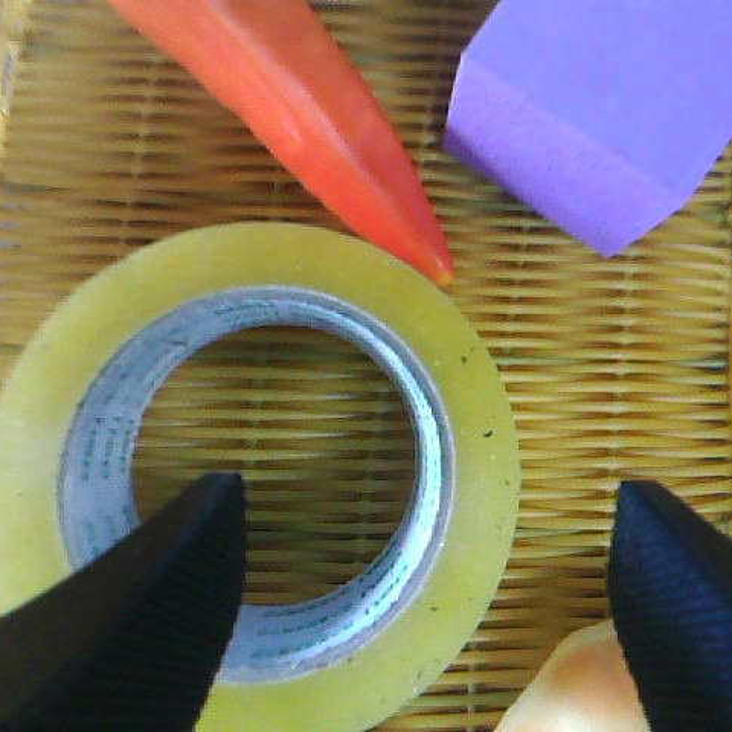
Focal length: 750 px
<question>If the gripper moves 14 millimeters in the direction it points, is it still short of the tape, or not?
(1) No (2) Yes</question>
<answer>(2)</answer>
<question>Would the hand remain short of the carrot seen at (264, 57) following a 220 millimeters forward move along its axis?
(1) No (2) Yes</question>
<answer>(1)</answer>
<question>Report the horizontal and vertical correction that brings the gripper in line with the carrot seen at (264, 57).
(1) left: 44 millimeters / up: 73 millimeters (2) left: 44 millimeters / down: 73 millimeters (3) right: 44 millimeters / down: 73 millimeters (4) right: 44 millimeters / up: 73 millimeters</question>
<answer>(1)</answer>
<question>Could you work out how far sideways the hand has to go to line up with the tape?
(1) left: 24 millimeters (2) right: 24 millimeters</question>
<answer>(1)</answer>
